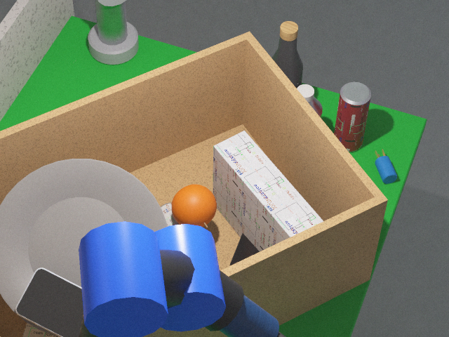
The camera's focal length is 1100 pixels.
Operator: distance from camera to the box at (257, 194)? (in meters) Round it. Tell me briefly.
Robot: Somewhere near 1.7 m.
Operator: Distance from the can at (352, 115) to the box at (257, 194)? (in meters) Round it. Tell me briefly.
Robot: Looks like 0.3 m.
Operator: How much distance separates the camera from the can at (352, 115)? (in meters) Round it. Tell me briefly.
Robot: Around 1.9 m.
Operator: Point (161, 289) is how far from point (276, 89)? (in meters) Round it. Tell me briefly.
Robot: Around 0.7 m, point to point.
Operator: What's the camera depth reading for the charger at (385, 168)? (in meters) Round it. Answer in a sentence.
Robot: It's roughly 1.9 m from the lens.
